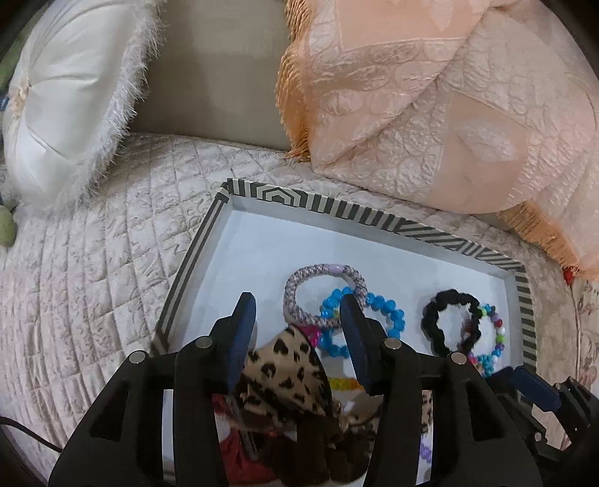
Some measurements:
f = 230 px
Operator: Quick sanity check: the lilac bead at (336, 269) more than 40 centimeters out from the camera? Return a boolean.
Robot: false
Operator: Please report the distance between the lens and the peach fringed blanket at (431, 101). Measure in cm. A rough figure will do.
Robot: 17
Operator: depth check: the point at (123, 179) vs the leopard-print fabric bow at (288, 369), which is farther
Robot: point at (123, 179)
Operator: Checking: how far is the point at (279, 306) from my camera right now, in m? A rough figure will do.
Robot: 0.16
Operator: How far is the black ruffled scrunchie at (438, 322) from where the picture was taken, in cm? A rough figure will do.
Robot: 16
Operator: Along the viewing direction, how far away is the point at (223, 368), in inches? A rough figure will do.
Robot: 3
